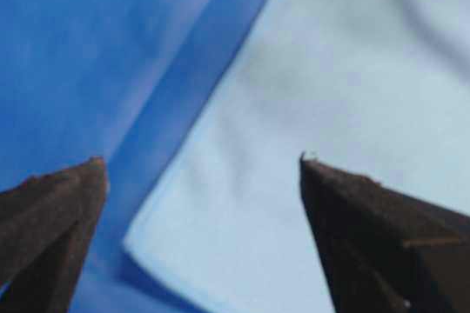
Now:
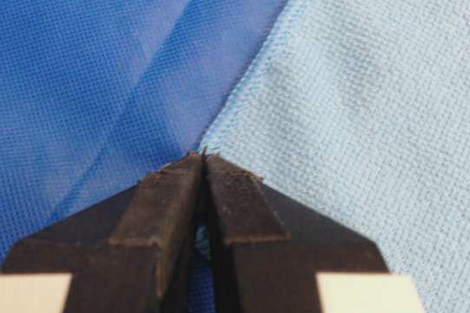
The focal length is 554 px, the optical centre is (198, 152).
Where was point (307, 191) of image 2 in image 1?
[206, 252]
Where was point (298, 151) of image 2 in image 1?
[201, 229]
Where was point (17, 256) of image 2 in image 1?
on the gripper
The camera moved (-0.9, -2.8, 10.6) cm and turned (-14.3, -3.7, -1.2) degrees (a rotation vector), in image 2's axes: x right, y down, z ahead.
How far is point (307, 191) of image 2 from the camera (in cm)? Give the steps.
Same point in image 1: (206, 252)
Lens distortion: small
With the camera's turn undone = (206, 252) rotated by (14.3, 3.7, 1.2) degrees = (241, 113)
Shift in y = 113 - 191 = -78 px
Pixels from centre = 113 - 152 = -39 px
Depth = (focal length * move down - pixels from centre * move ahead) / shift = (554 * (-2.8) - (-39) * 10.6) / (-78) = (-1551.2 - (-413.4)) / (-78) = -1137.8 / (-78) = 14.6 cm
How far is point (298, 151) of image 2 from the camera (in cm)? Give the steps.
Same point in image 1: (201, 229)
Lens distortion: small
With the camera's turn undone = (201, 229) rotated by (14.3, 3.7, 1.2) degrees = (237, 90)
Shift in x = 237 - 298 = -61 px
Pixels from centre = 237 - 198 = 39 px
Depth = (focal length * move right - pixels from centre * move ahead) / shift = (554 * (-0.9) - 39 * 10.6) / (-61) = (-498.6 - 413.4) / (-61) = -912 / (-61) = 15.0 cm
